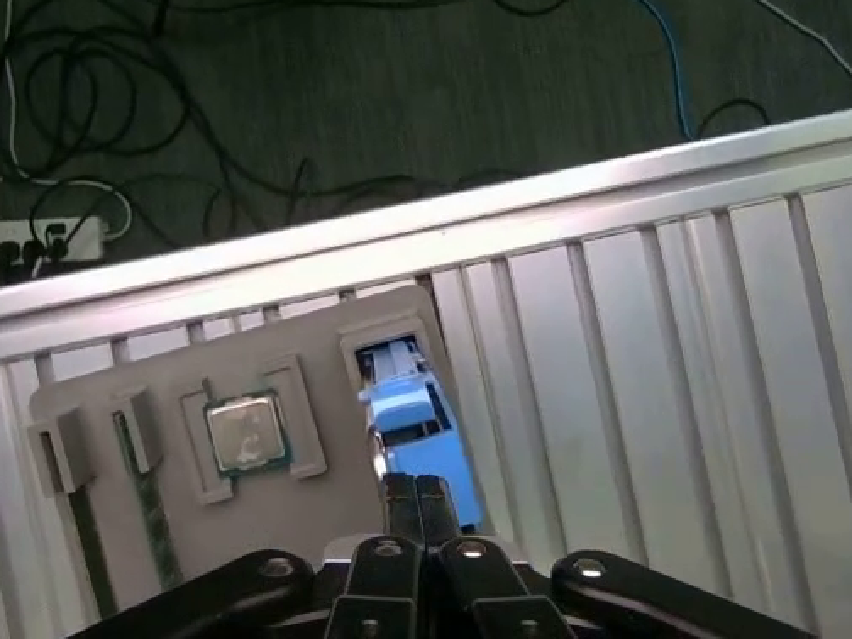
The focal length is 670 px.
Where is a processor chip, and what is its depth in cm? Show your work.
Pixel: (244, 422)
Endpoints: (238, 396), (254, 468)
Apparent span = √((254 − 238)² + (468 − 396)²) = 74 px
Physical span ≈ 3.6 cm
Distance from the camera = focal length × physical span / apparent span = 670 × 3.6 / 74 = 32.6 cm
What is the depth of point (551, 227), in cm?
34.7
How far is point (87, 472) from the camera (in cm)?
32.4
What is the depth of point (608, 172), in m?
0.347
